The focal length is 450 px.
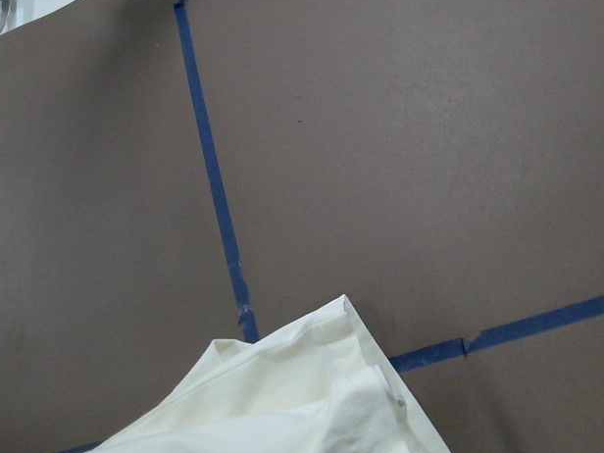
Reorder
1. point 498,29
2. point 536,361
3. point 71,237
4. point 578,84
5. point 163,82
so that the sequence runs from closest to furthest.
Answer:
point 536,361, point 578,84, point 498,29, point 71,237, point 163,82

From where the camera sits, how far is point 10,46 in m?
0.447

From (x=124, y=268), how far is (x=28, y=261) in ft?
0.287

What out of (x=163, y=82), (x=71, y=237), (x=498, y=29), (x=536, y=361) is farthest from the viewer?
(x=163, y=82)

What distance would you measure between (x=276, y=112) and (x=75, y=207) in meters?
0.179

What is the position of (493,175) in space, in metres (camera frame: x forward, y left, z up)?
(0.297, -0.126, 0.034)

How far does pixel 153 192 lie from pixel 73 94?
0.138 m

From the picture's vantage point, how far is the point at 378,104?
0.333 meters

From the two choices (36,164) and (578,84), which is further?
(36,164)

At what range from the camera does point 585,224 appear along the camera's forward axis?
0.901ft

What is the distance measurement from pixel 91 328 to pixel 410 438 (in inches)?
9.14

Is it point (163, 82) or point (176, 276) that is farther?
point (163, 82)

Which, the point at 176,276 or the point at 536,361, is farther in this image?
the point at 176,276

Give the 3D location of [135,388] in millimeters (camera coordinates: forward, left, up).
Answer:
(309, 113, -110)

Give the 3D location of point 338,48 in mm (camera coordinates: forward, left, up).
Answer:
(356, -29, 140)

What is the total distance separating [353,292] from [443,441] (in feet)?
0.328

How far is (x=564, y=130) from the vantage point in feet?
0.968

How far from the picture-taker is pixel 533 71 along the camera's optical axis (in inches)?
12.31

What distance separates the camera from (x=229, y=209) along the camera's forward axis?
33.5 cm

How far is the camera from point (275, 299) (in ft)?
1.004

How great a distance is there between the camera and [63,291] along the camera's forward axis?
0.347 metres

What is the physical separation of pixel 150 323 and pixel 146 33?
0.259 metres

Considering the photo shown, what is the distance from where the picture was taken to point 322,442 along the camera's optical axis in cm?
21.6
